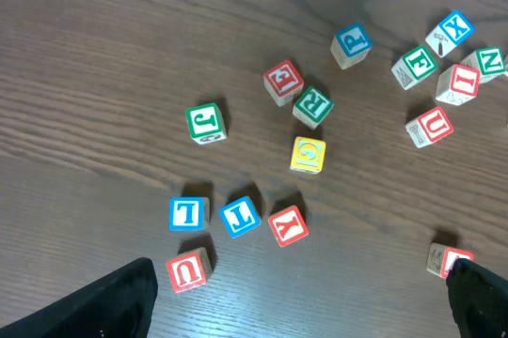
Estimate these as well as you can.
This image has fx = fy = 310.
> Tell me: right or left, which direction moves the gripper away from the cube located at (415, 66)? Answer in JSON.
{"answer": "left"}
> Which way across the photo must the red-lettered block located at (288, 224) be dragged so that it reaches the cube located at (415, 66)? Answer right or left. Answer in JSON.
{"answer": "right"}
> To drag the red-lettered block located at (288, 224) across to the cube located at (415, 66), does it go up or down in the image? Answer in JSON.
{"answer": "up"}
